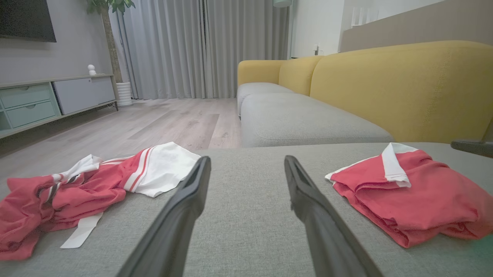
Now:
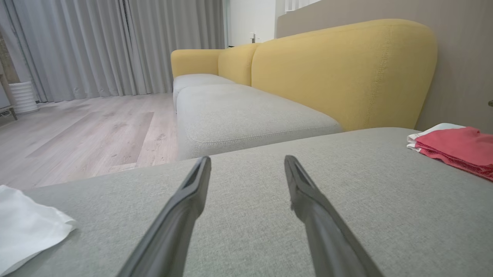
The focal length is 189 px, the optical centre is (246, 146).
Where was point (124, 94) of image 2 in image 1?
[195, 97]
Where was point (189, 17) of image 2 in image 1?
[257, 31]
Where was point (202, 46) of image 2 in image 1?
[265, 56]
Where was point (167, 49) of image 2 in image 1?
[235, 59]
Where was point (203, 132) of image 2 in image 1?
[267, 131]
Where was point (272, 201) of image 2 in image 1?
[317, 171]
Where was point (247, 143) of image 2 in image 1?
[302, 143]
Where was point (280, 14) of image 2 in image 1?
[346, 28]
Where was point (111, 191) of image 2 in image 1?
[218, 155]
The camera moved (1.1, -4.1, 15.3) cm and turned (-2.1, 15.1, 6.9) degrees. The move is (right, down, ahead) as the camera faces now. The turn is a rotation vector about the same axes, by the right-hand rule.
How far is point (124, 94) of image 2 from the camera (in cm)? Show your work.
In image 1: (195, 97)
Lens distortion: small
With the camera's turn undone = (195, 97) rotated by (2.1, -15.1, -6.9) degrees = (128, 94)
Disparity in x = 128 - 124 = 4 px, too small to triangulate
Estimated depth ≈ 308.7 cm
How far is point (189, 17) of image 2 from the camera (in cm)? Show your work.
In image 1: (257, 31)
Lens distortion: small
With the camera's turn undone = (257, 31) rotated by (2.1, -15.1, -6.9) degrees = (191, 20)
Disparity in y = 20 - 17 = 3 px, too small to triangulate
Estimated depth ≈ 299.7 cm
